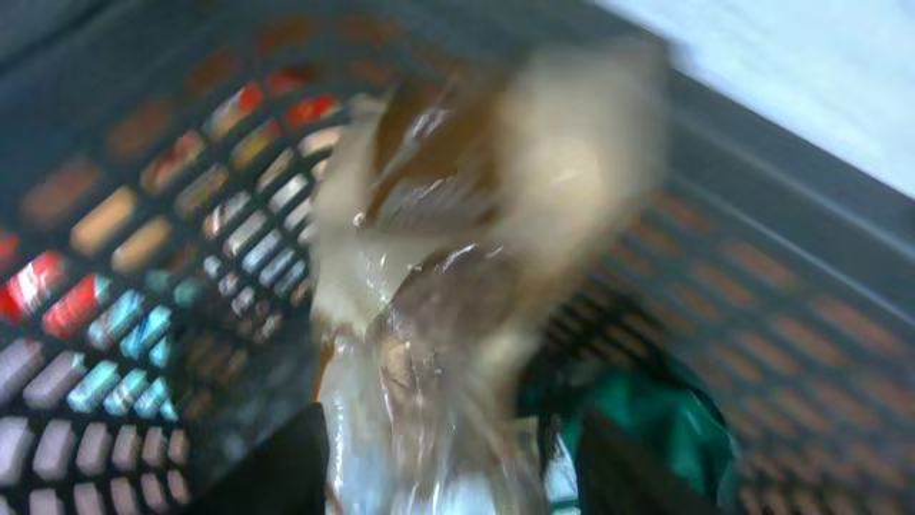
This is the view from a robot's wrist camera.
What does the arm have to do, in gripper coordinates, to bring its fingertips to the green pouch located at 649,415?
Right 84 mm, down 73 mm, forward 81 mm
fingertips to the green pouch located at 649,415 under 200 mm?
Yes
